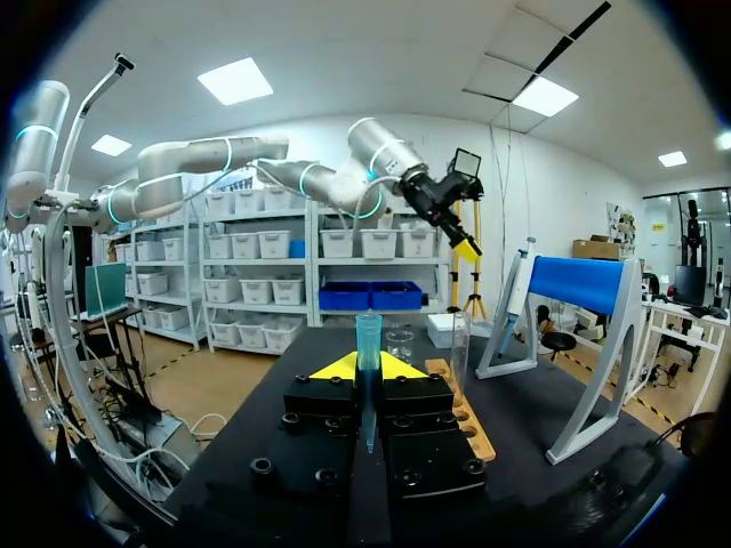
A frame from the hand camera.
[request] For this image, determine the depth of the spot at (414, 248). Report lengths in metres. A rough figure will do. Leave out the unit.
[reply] 1.9
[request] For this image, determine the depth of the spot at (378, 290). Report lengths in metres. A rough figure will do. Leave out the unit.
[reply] 2.2
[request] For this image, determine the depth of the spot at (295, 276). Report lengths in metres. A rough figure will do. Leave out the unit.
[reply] 2.4
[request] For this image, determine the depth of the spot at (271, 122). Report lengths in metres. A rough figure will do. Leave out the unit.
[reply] 2.4
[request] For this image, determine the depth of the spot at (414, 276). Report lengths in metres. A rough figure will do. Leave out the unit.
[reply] 2.5
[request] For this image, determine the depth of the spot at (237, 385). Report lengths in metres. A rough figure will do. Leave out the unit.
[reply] 1.5
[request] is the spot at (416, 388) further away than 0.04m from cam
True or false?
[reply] True
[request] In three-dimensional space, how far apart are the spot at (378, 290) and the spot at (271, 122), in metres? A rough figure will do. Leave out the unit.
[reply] 2.4
